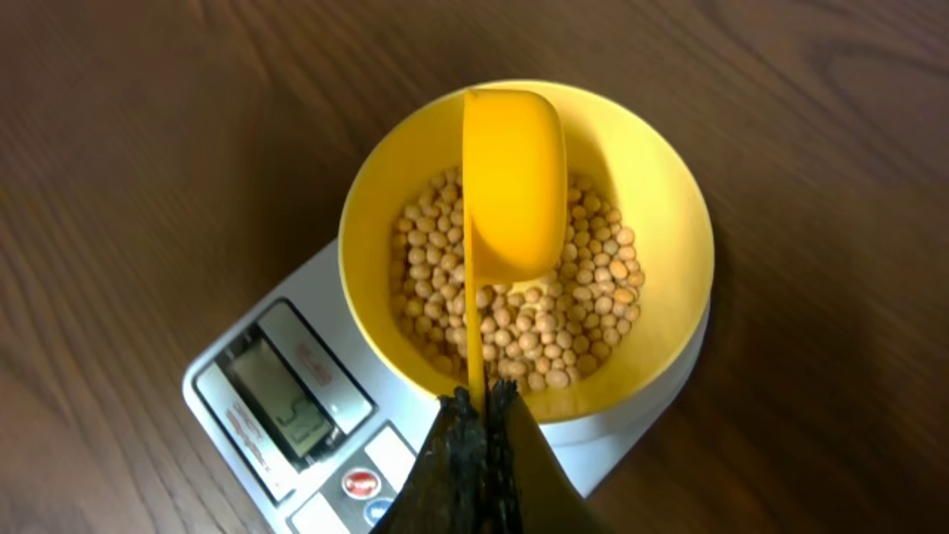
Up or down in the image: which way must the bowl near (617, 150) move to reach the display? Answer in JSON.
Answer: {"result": "down"}
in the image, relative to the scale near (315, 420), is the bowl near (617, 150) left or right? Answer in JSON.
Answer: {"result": "right"}
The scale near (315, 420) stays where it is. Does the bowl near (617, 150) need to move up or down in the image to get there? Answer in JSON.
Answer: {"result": "down"}
